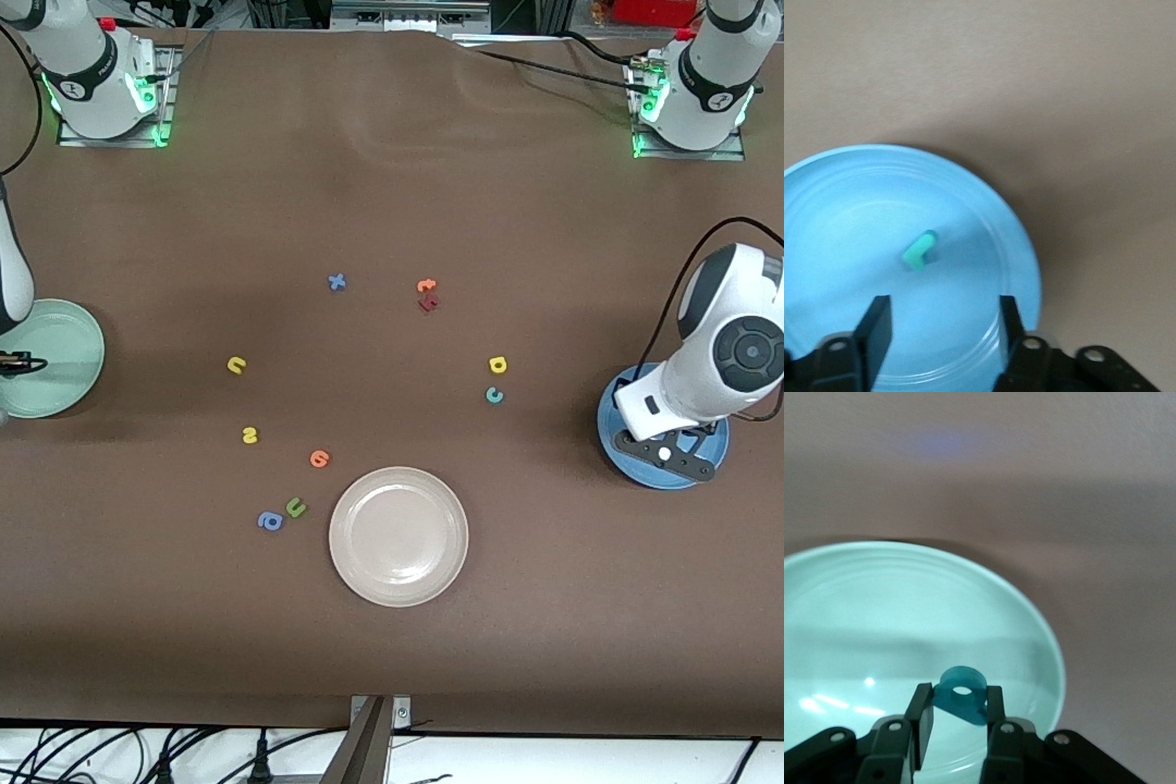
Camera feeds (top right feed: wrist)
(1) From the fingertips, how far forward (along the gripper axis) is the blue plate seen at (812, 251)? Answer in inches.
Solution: 2.5 inches.
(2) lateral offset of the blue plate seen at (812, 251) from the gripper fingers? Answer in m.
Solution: Left 0.091 metres.
